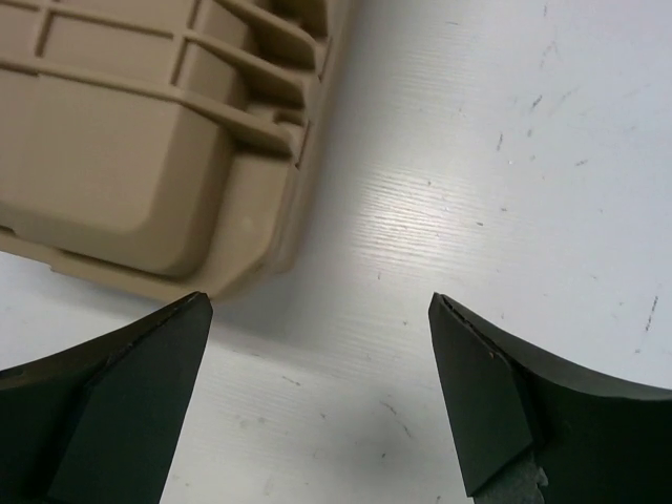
How far should I advance the hand so its fingertips are level with the tan toolbox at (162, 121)?

0.032 metres.

Tell me the sideways distance I'd have to cover to line up with the tan toolbox.

Left by 0.048 metres.

